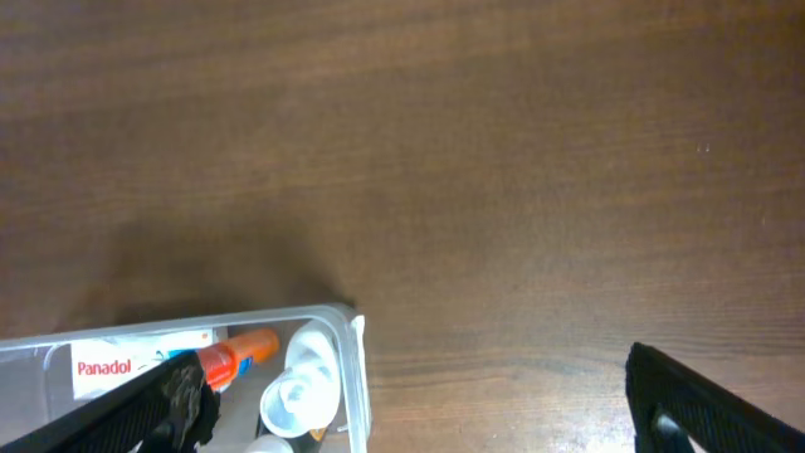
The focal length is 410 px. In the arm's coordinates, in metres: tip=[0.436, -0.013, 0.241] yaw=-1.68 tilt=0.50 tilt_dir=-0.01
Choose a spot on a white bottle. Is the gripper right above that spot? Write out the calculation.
White bottle: pixel (299, 400)
Going straight down, the gripper lands at: (416, 287)
Error right in the picture: about -0.057 m
Error up in the picture: about -0.048 m
Picture right, in the arm's axes = (cos(yaw), sin(yaw)) = (cos(-1.68), sin(-1.68)) = (-0.109, -0.994)
Picture up, in the arm's axes = (-sin(yaw), cos(yaw)) = (0.994, -0.109)
Move = error right * picture right + error up * picture up = -0.057 * (-0.109, -0.994) + (-0.048) * (0.994, -0.109) = (-0.041, 0.062) m
New position = tip + move = (0.436, -0.013) + (-0.041, 0.062) = (0.395, 0.049) m
Length of the move = sqrt((-0.041)^2 + 0.062^2) = 0.074 m
Lined up (within 0.02 m)? 0.074 >= 0.02, so no
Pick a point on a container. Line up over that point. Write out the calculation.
Container: pixel (38, 400)
Going straight down, the gripper lands at: (416, 287)
Error right in the picture: about -0.339 m
Error up in the picture: about -0.105 m
Picture right, in the arm's axes = (cos(yaw), sin(yaw)) = (cos(-1.68), sin(-1.68)) = (-0.109, -0.994)
Picture up, in the arm's axes = (-sin(yaw), cos(yaw)) = (0.994, -0.109)
Move = error right * picture right + error up * picture up = -0.339 * (-0.109, -0.994) + (-0.105) * (0.994, -0.109) = (-0.067, 0.348) m
New position = tip + move = (0.436, -0.013) + (-0.067, 0.348) = (0.369, 0.335) m
Length of the move = sqrt((-0.067)^2 + 0.348^2) = 0.354 m
Lined up already (within 0.02 m)? 0.354 >= 0.02, so no
